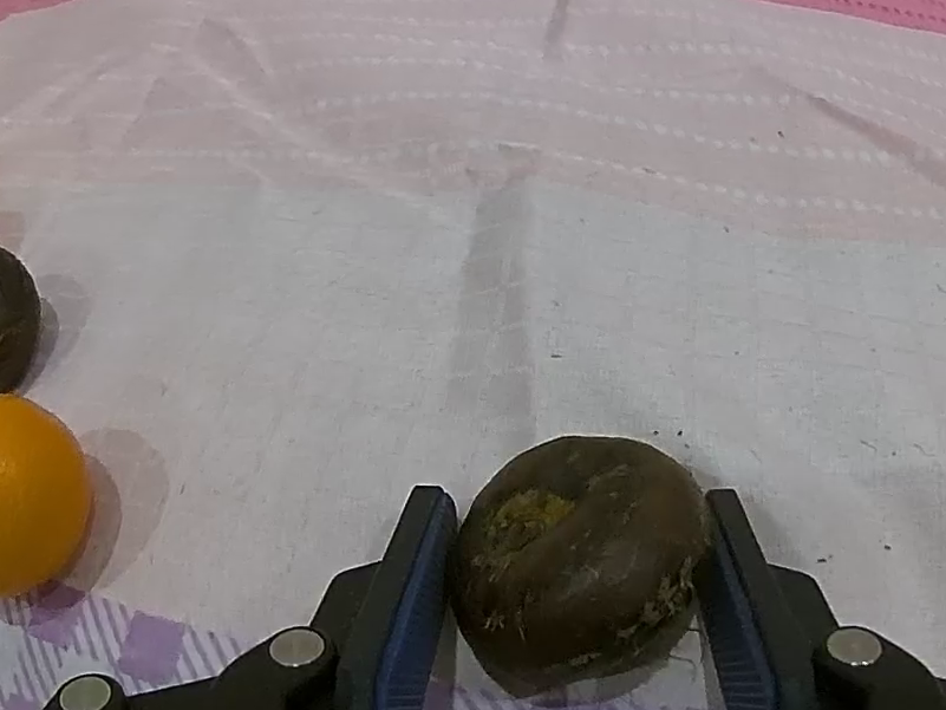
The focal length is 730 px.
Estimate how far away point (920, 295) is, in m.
0.155
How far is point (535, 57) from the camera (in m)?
0.209
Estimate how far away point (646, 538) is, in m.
0.093
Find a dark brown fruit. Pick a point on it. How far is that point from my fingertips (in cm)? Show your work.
Where the fingertips would meet: at (577, 526), depth ≈ 12.9 cm
Dark brown fruit: at (579, 548), depth ≈ 9.2 cm
Ahead = object depth − fingertip depth = 9.2 − 12.9 = -3.7 cm
Right of the fingertips ≈ 0.0 cm
Down from the fingertips ≈ -0.7 cm
Total distance = √(ahead² + right² + down²) = √((-3.7)² + 0.0² + (-0.7)²) = 3.8 cm
